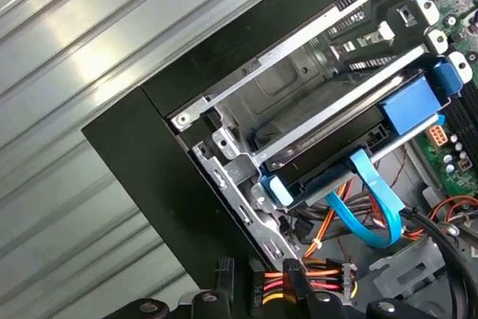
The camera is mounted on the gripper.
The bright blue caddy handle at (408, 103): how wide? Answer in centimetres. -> 2.7 centimetres
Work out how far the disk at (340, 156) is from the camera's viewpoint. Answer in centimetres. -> 19.1 centimetres
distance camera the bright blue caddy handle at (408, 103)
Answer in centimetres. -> 18.5 centimetres
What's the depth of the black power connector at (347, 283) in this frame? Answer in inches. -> 7.0 inches
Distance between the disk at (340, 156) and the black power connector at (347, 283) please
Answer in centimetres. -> 6.4 centimetres
